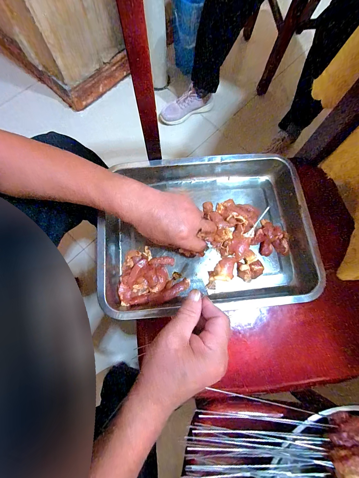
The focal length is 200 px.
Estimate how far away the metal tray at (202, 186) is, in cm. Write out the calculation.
Edge pixels: (97, 239), (317, 241)
True size ≈ 38.3 cm
Size in the image = sqrt((317 - 97)^2 + (241 - 239)^2) = 220 px
Depth = focal length * true size / size in the image = 200 * 38.3 / 220 = 34.8 cm
